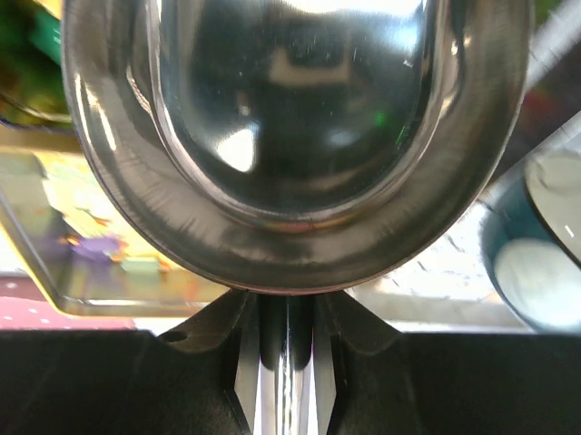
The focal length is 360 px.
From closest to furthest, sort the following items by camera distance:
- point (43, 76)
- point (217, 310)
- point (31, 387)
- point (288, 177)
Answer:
point (31, 387) → point (217, 310) → point (288, 177) → point (43, 76)

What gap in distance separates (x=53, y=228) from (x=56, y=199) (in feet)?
0.093

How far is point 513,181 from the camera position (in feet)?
0.596

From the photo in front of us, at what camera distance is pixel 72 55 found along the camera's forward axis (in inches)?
3.70

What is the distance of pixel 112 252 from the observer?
11.14 inches

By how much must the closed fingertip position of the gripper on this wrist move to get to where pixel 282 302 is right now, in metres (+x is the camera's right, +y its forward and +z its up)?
(-0.001, -0.051, -0.003)

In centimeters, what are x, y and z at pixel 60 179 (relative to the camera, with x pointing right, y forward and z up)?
(-13.9, 21.3, 2.5)

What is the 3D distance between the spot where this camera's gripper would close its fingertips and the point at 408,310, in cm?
22.0

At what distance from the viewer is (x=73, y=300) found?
282mm

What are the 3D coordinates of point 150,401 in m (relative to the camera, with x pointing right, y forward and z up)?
(-0.012, 0.030, -0.015)

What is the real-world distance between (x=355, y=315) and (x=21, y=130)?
0.129m

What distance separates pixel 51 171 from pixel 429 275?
0.323m

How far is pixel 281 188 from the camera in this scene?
0.113 metres

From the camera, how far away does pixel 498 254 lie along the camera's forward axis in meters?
0.176

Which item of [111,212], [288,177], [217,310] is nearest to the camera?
[217,310]

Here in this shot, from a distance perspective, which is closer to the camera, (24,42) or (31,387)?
(31,387)

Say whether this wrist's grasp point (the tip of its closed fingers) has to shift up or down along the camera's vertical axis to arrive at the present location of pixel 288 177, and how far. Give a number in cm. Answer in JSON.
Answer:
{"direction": "up", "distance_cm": 3.3}

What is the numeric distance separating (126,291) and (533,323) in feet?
0.934

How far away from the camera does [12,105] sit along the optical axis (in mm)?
122

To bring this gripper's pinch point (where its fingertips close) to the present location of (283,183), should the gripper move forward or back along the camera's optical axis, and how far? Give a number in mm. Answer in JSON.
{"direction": "back", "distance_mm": 37}

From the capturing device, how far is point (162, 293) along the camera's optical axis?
30.0 centimetres

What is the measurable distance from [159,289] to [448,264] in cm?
26.6

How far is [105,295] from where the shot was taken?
29.2 centimetres

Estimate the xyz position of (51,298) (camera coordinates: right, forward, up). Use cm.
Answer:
(-17.0, 25.0, -5.5)

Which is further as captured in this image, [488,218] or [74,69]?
[488,218]

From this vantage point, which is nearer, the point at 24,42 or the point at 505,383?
the point at 505,383

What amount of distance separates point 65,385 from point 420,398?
3.1 centimetres
